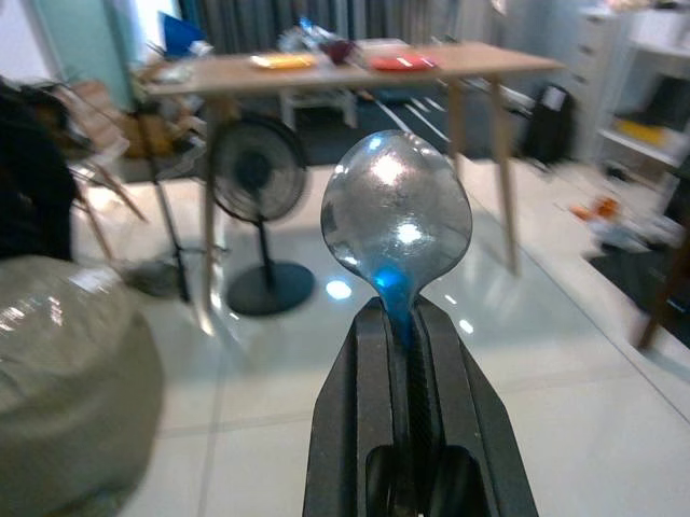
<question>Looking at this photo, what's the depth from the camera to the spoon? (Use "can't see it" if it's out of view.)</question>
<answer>The distance from the camera to the spoon is 12.3 cm.</answer>
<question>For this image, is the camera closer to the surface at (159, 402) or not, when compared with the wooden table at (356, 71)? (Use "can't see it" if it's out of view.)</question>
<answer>yes</answer>
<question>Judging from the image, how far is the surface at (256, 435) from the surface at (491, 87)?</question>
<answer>Taking depth into account, the surface at (256, 435) and the surface at (491, 87) are 110.0 cm apart.</answer>
